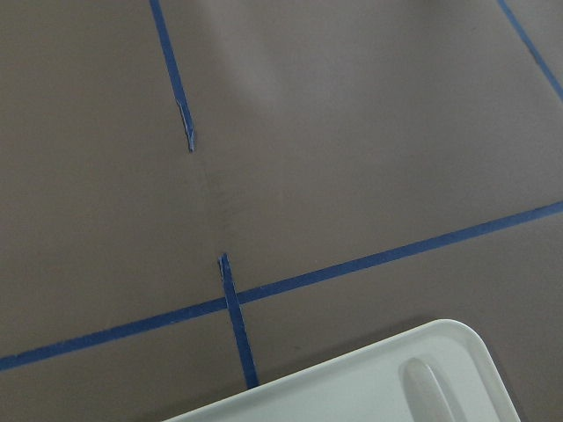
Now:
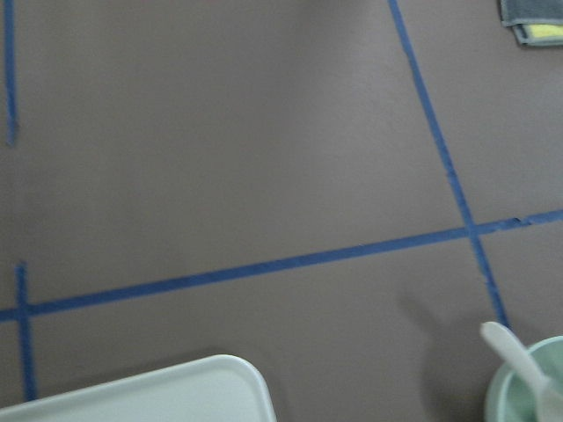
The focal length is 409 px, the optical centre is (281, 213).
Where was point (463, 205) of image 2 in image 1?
out of view
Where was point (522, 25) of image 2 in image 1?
out of view
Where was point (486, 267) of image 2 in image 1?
out of view
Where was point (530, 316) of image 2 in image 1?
out of view
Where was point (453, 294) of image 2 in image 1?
out of view
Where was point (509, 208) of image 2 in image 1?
out of view
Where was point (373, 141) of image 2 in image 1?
[520, 118]
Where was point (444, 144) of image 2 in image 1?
out of view
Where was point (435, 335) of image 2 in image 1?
out of view
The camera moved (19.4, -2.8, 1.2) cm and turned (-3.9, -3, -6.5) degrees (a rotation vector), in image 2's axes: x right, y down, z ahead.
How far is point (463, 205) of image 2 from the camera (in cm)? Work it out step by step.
Match in image 1: out of view, so can't triangulate
Estimated depth ≈ 38.3 cm
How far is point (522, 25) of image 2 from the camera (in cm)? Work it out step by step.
Match in image 1: out of view, so can't triangulate
Estimated depth ≈ 44.3 cm
